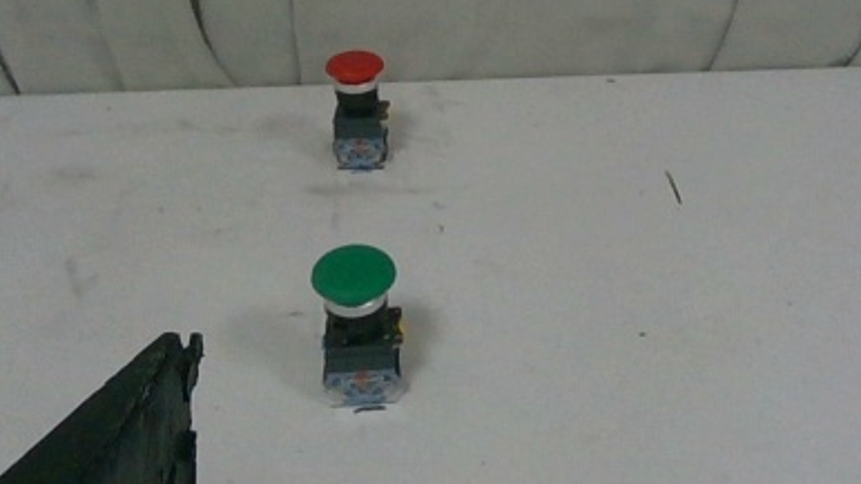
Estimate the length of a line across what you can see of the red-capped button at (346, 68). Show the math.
Actual size: about 3.7 cm
Edge pixels: (326, 68), (382, 68)
Apparent size = 382 - 326 = 56 px
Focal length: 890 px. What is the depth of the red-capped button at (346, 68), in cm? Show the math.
Depth = focal length * actual size / apparent size = 890 * 3.7 / 56 = 58.8 cm
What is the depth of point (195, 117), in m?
0.678
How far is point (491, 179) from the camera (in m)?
0.597
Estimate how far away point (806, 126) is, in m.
0.652
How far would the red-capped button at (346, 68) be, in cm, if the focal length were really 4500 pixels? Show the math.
Depth = focal length * actual size / apparent size = 4500 * 3.7 / 56 = 297.3 cm
